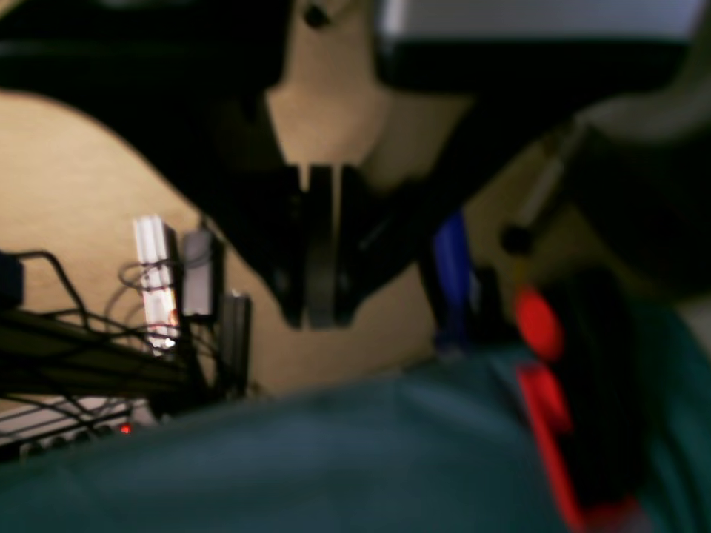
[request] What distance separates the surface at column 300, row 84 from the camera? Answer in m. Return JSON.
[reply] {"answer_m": 1.202}
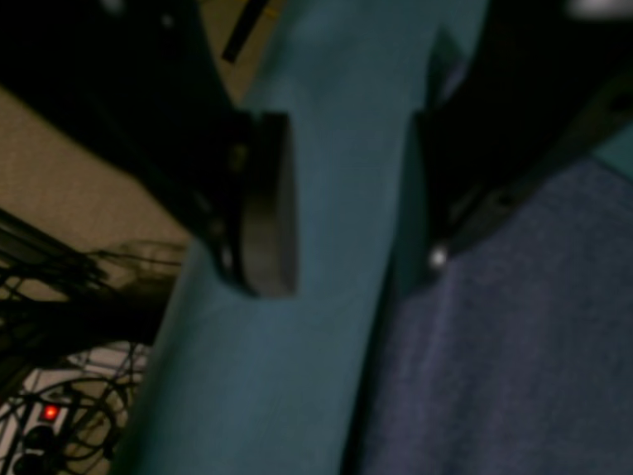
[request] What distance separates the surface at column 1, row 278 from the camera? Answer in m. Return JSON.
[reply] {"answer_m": 0.793}
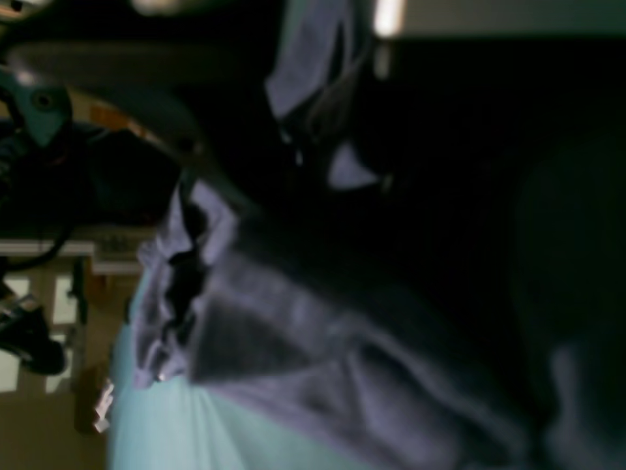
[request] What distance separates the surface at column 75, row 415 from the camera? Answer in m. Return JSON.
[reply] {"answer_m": 2.281}
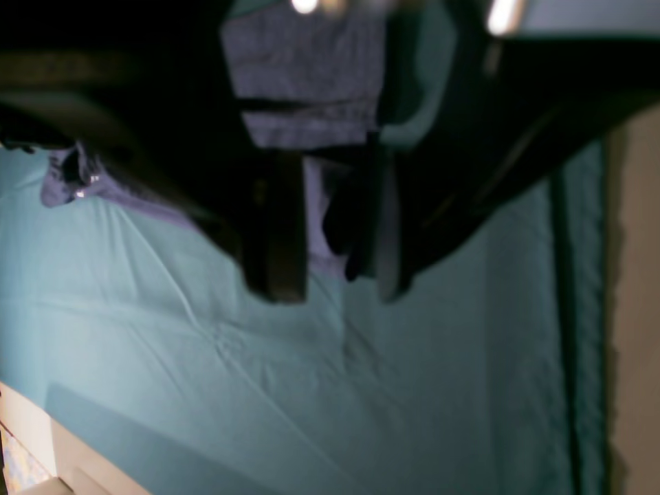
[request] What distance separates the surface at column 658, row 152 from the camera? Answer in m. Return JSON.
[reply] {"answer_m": 0.169}
